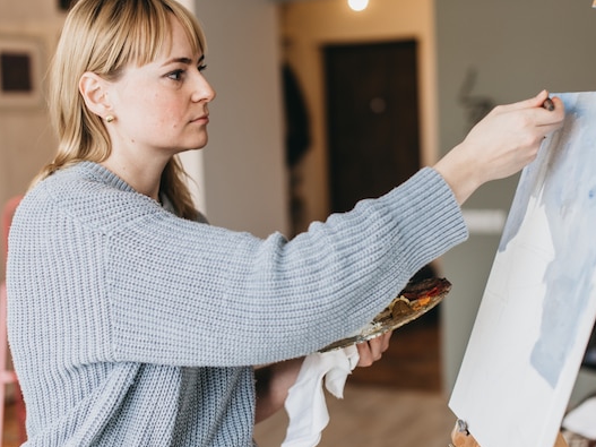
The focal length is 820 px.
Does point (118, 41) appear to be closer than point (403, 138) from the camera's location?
Yes

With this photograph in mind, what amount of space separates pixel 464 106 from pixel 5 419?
9.51ft

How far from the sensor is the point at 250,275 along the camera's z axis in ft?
3.51

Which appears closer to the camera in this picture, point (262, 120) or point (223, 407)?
point (223, 407)

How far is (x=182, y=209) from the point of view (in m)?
1.58

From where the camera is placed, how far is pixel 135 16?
128 cm

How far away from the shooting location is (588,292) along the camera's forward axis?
1.15m

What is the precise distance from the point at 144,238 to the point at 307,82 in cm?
614

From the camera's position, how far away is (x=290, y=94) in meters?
6.39

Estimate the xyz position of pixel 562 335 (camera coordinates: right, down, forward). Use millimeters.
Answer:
(386, 163, 1190)

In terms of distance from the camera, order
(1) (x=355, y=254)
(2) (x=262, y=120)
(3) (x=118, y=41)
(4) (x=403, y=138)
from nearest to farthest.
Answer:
(1) (x=355, y=254) → (3) (x=118, y=41) → (2) (x=262, y=120) → (4) (x=403, y=138)

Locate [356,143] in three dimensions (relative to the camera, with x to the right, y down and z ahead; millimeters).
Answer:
(515, -703, 7149)

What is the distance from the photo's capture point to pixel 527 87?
3.97 m

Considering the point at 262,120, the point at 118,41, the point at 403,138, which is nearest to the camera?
the point at 118,41

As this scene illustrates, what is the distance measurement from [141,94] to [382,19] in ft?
19.0

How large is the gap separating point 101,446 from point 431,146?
18.9ft

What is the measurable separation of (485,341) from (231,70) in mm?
2920

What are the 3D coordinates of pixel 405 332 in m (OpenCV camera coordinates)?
(0.80, 0.81, 6.09)

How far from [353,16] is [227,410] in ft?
19.4

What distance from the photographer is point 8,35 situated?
15.2 ft

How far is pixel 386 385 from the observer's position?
4687 mm

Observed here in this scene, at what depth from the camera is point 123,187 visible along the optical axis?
4.30ft

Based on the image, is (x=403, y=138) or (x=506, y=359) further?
(x=403, y=138)
